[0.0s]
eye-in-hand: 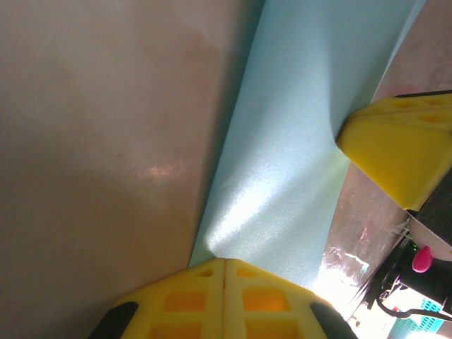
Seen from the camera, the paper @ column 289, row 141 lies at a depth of 97 millimetres.
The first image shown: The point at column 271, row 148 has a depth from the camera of 90 millimetres.
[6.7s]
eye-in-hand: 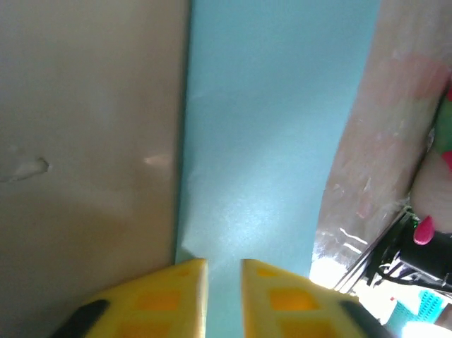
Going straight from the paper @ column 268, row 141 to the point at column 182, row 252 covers 49 millimetres.
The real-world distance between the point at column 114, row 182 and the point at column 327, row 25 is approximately 91 millimetres.
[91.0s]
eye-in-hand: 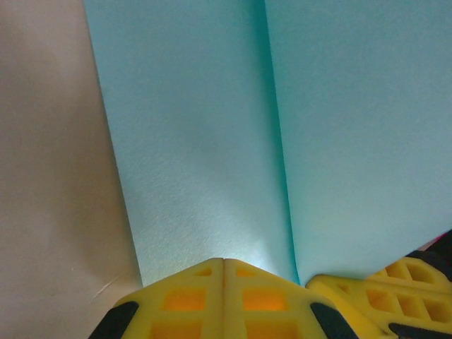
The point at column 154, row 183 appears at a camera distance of 80 millimetres.
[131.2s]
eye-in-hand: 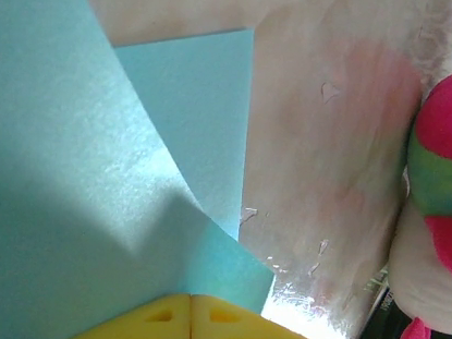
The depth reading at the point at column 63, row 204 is 61 millimetres.
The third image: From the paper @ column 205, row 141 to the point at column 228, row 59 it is 25 millimetres.
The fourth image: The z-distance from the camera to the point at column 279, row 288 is 152 millimetres.
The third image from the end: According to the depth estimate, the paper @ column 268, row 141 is 100 millimetres from the camera.
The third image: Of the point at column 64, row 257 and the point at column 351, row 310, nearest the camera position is the point at column 64, row 257.
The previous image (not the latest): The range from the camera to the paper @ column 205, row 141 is 86 millimetres.
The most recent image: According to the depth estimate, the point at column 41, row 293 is 62 millimetres from the camera.
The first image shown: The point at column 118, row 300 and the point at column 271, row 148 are 61 millimetres apart.
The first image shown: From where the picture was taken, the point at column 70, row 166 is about 49 millimetres away.
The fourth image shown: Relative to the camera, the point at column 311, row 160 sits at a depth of 143 millimetres.
